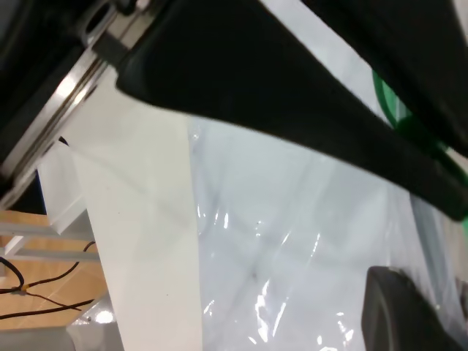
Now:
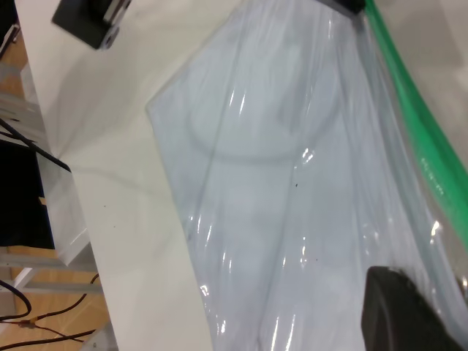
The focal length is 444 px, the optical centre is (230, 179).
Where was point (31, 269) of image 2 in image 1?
[22, 237]
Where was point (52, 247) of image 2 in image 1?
[43, 212]
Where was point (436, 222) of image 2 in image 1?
out of view
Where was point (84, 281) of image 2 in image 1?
[76, 249]
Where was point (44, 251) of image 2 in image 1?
[36, 218]
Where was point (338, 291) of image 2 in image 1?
hidden
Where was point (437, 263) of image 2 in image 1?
out of view
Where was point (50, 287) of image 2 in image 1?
[41, 254]
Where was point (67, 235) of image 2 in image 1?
[60, 203]
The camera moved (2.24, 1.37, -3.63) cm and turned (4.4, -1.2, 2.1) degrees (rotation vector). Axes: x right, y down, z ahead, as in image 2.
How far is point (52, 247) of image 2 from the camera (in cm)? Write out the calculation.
Same point in image 1: (43, 212)
Lens distortion: small
Without the rotation = (43, 212) rotated by (-4.4, 1.2, -2.1) degrees = (54, 253)
Shift in y = 253 - 247 = 6 px, too small to triangulate
Estimated depth ≈ 118.0 cm
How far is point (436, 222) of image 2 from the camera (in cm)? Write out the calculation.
Same point in image 1: out of view, so can't triangulate
Estimated depth ≈ 21.7 cm
